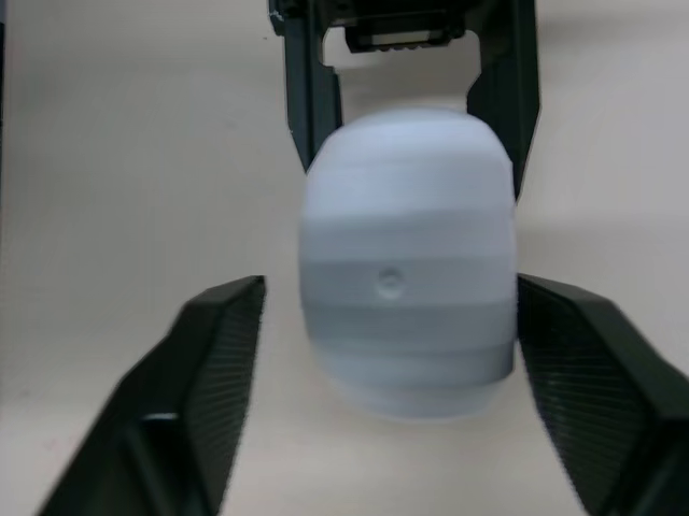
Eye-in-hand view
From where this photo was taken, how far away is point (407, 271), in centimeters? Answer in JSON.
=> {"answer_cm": 8.4}
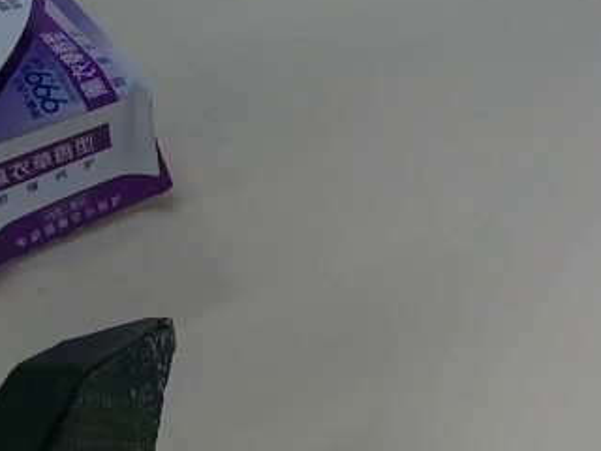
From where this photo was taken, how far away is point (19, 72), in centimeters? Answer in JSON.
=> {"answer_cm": 18.0}
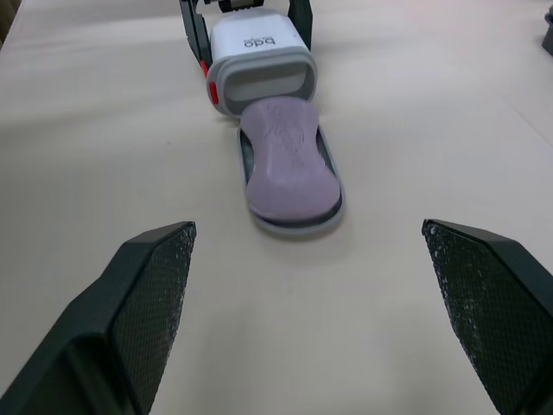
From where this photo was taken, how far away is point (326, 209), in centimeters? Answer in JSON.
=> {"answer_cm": 17.4}
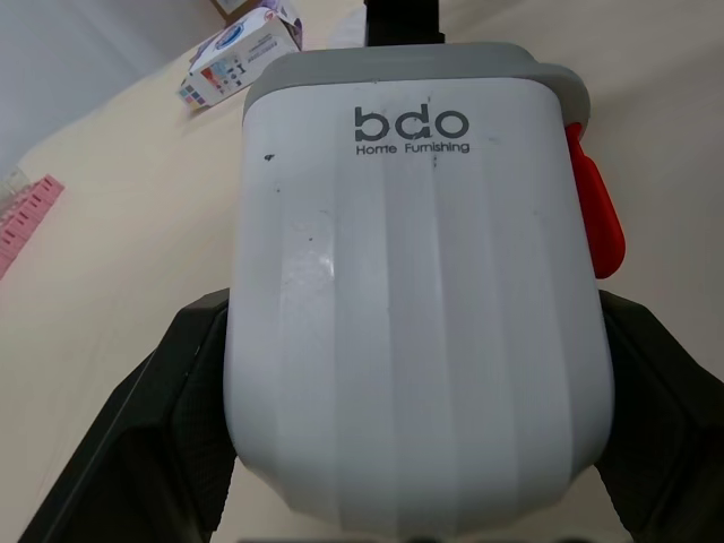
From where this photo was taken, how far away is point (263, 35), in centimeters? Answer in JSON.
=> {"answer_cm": 38.0}
